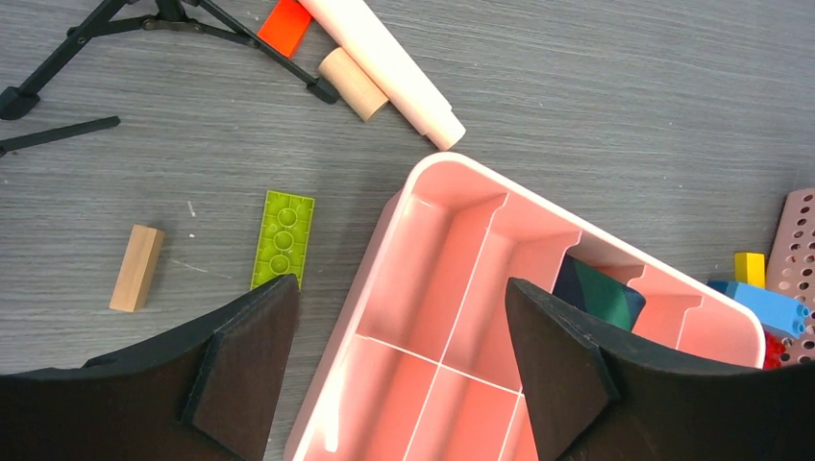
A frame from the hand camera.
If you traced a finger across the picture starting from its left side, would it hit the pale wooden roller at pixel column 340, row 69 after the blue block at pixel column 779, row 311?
no
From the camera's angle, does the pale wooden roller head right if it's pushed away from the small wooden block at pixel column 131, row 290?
yes
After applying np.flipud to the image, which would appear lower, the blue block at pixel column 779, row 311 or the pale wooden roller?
the pale wooden roller
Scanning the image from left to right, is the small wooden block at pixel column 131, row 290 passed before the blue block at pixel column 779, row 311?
yes
